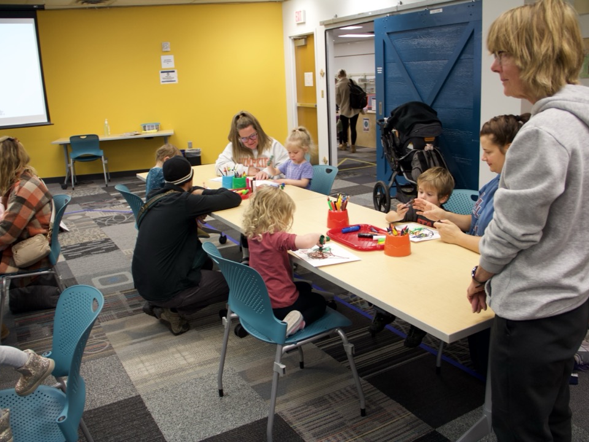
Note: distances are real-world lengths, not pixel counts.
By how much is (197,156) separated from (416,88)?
397cm

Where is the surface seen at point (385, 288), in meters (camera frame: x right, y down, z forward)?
(0.34, 0.25, 2.04)

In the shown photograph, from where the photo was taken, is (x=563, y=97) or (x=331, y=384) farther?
(x=331, y=384)

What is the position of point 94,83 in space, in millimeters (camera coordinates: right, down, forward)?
(-3119, -2136, 8522)

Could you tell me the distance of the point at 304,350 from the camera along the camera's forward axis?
10.1 ft

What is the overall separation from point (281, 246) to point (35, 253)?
1.77m

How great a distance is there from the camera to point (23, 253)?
3.31 metres

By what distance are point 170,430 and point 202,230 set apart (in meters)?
2.04

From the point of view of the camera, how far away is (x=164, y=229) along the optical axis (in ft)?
10.3

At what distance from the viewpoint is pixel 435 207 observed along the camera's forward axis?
274 centimetres

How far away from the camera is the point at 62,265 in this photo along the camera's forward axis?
4.74 metres

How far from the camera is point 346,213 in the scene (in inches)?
110

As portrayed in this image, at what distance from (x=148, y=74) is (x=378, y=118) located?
407 cm

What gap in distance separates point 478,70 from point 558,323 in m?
4.36

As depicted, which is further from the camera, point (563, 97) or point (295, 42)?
point (295, 42)

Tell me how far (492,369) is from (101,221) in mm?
5451

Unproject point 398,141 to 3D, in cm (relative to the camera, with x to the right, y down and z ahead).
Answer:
(107, -82, 560)

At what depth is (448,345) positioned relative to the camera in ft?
10.0

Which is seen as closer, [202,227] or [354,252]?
[354,252]

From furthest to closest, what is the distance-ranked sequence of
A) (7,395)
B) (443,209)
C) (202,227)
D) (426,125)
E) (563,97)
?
(426,125), (202,227), (443,209), (7,395), (563,97)

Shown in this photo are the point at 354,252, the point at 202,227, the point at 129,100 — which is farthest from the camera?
the point at 129,100

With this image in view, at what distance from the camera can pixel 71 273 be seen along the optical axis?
4.53 metres

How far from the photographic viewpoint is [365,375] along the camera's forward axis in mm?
2780
